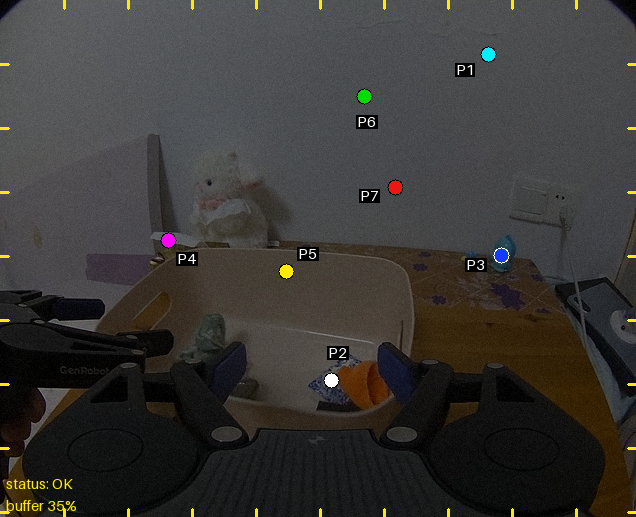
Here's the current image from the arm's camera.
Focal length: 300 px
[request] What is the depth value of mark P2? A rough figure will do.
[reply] The camera sees mark P2 at a depth of 289mm.
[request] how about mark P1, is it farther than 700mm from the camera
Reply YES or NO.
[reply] NO
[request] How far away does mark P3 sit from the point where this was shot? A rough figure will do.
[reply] The estimated depth of mark P3 from the camera is 469mm.
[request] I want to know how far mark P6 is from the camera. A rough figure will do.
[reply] Judging by eye, mark P6 is 455mm from the camera.
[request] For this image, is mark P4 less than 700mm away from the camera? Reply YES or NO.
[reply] YES
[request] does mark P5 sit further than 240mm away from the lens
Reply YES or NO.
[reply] YES
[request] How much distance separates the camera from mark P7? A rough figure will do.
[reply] The distance from the camera to mark P7 is 534mm.
